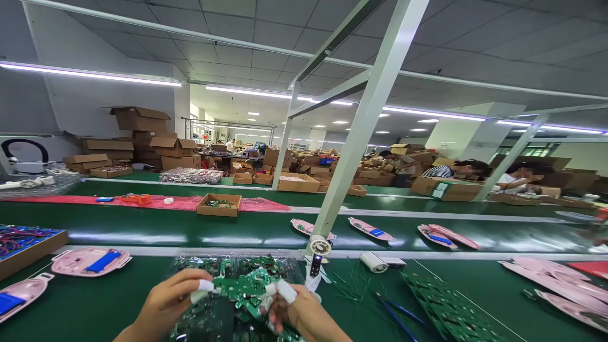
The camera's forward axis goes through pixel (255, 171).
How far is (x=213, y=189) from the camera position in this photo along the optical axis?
134.6cm

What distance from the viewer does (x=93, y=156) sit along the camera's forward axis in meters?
1.38

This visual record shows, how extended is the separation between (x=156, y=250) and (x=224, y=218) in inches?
13.08

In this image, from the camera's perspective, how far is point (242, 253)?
0.51 m

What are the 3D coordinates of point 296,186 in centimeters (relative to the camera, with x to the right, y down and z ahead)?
(35.9, 16.7, 129.6)

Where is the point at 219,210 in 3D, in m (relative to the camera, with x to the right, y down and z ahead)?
(-0.184, 0.265, 0.782)

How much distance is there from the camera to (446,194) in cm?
149.7

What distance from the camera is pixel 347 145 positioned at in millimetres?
409

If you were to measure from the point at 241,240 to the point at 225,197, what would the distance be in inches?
15.52

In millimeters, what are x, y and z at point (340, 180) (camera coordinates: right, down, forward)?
(248, 34, 436)

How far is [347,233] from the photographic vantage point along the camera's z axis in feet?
2.47

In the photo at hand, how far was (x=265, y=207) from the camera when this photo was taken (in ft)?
2.96

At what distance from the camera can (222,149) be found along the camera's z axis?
3750mm

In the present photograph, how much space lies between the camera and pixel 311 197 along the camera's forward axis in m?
1.40

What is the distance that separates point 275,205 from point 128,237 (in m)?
0.72

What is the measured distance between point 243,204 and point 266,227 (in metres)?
0.26
